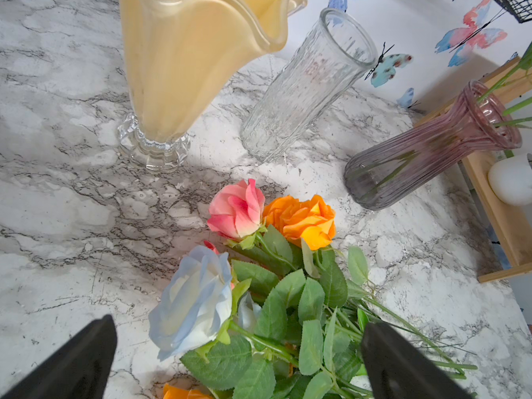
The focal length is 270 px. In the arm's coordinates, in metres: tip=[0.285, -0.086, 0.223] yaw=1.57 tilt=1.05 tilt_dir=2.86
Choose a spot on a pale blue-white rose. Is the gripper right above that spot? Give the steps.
Pale blue-white rose: pixel (191, 302)
Spot straight below the gripper: (168, 338)
Offset right in the picture ≈ 0.013 m
Offset up in the picture ≈ 0.022 m
Picture right, in the arm's axes = (cos(yaw), sin(yaw)) = (cos(1.57), sin(1.57)) = (0.001, 1.000)
Picture up, in the arm's axes = (-sin(yaw), cos(yaw)) = (-1.000, 0.001)
Move = offset right * picture right + offset up * picture up = 0.013 * (0.001, 1.000) + 0.022 * (-1.000, 0.001) = (-0.022, 0.013) m
Target = tip + move = (0.285, -0.086) + (-0.022, 0.013) = (0.263, -0.073) m
Length of the move = sqrt((-0.022)^2 + 0.013^2) = 0.026 m
Lined up (within 0.02 m)? 0.026 >= 0.02, so no
